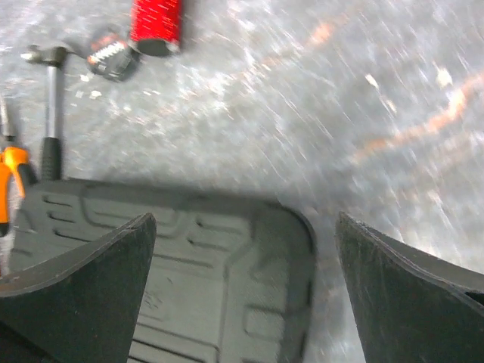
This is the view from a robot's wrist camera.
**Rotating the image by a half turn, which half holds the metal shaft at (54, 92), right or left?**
right

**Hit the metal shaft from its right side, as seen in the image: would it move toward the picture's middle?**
no

